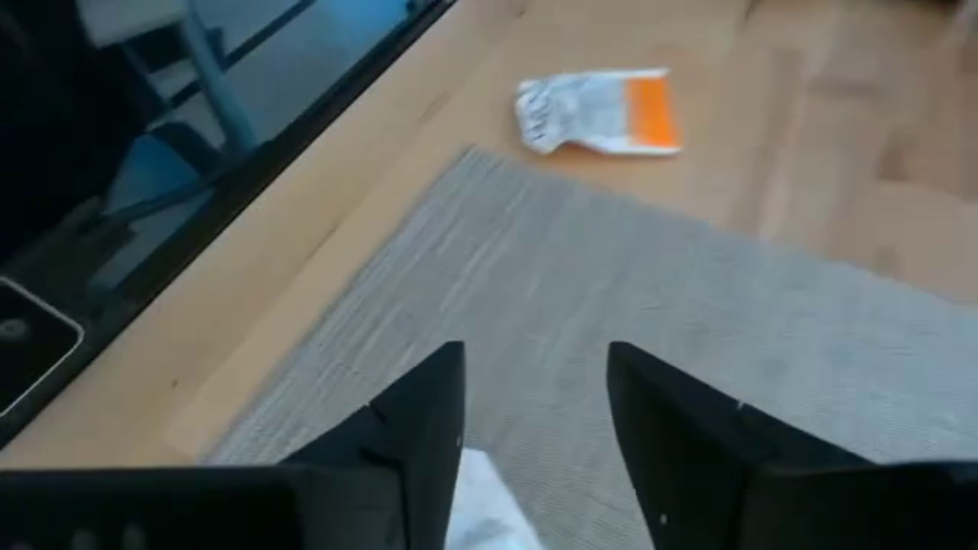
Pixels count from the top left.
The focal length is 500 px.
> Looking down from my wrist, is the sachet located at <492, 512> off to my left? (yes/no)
yes
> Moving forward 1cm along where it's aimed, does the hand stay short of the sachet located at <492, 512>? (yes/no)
yes
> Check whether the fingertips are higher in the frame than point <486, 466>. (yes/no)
yes
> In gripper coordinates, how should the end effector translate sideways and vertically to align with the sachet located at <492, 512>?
1.3cm to the left / 6.9cm down
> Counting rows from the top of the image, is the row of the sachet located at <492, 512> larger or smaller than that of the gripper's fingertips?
larger
